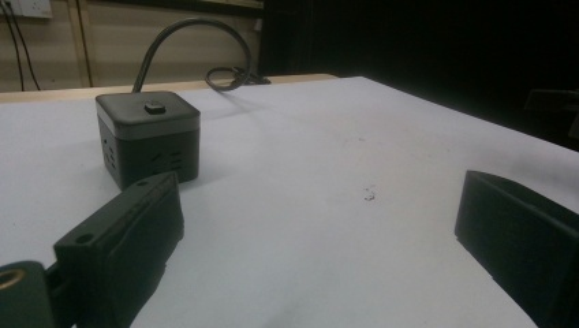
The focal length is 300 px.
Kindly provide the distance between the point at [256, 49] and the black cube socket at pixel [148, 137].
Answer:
1.672 m
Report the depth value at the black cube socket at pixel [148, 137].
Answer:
0.199 m
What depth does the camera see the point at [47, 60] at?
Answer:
1.142 m
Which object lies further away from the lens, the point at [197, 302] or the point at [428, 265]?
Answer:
the point at [428, 265]
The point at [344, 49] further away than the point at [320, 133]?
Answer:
yes
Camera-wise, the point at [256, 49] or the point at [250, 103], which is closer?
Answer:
the point at [250, 103]
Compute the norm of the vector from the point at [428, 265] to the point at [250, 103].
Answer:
0.309 m
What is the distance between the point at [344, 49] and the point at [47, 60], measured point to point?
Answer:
1.189 m
